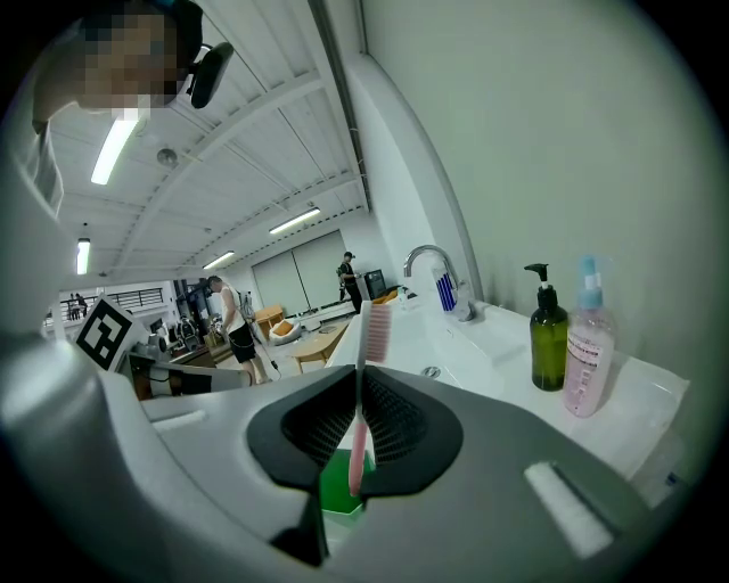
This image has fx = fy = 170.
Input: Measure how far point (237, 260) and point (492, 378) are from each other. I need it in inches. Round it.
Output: Approx. 234 in
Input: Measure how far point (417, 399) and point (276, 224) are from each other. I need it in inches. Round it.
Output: Approx. 176 in
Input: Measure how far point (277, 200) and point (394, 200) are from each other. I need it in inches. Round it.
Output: Approx. 107 in
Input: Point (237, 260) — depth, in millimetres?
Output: Approx. 4488 mm
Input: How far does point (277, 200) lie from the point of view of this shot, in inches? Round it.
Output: Approx. 117 in
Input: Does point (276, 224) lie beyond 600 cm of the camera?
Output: Nope
